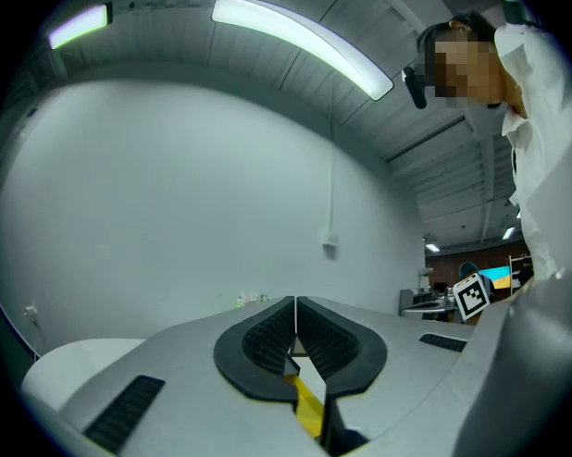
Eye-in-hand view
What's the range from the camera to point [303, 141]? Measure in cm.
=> Looks like 89.6 cm.
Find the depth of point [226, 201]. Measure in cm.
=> Point [226, 201] sits about 61.3 cm away.
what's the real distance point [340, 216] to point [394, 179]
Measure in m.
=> Around 1.289 m, point to point.
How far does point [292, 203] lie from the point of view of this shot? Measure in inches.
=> It's about 29.7 in away.
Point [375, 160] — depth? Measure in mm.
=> It's about 1315 mm away.
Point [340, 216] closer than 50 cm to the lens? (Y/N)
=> N
